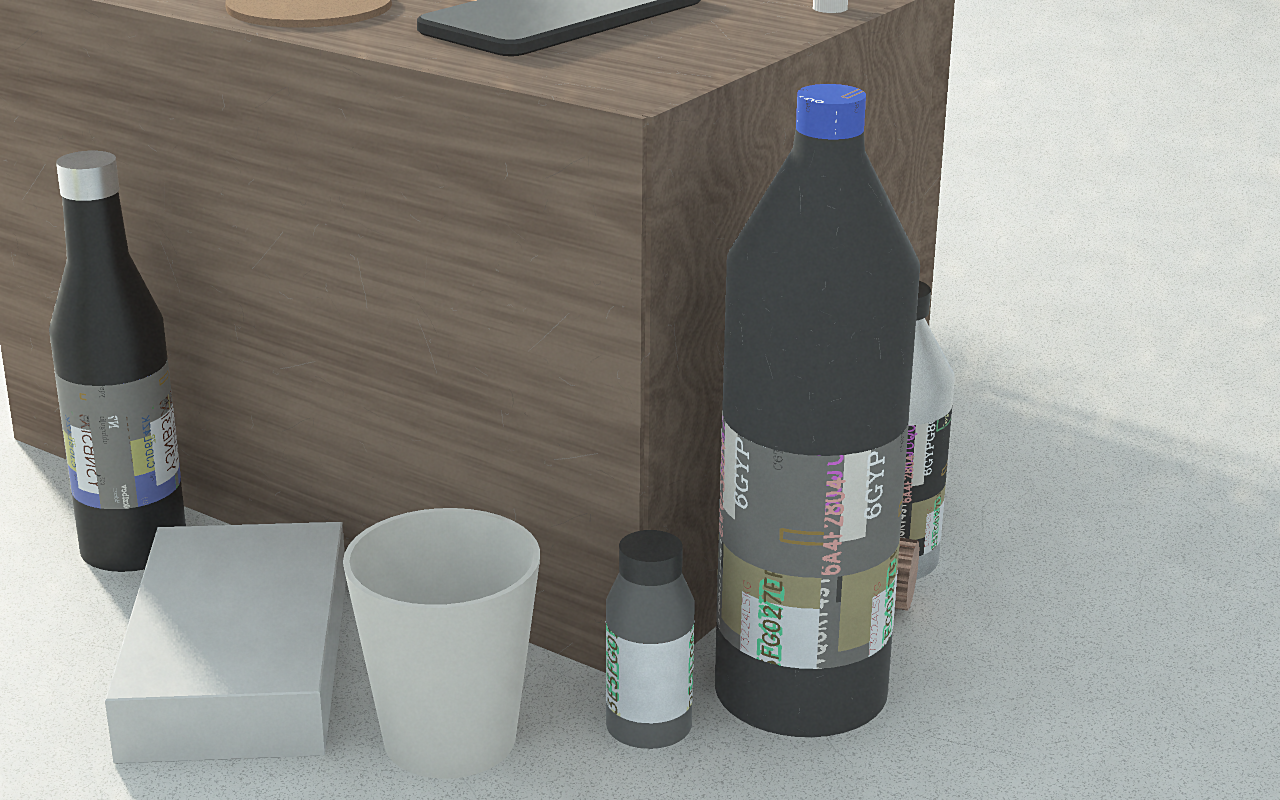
which is deeper the spot at (211, 343) or the cup at (445, 650) Answer: spot at (211, 343)
is the spot at (1190, 184) behind the bottle at (814, 434) depth-wise Answer: yes
Between the cup at (445, 650) and the box at (230, 645), what's the distance (m)? Answer: 0.137
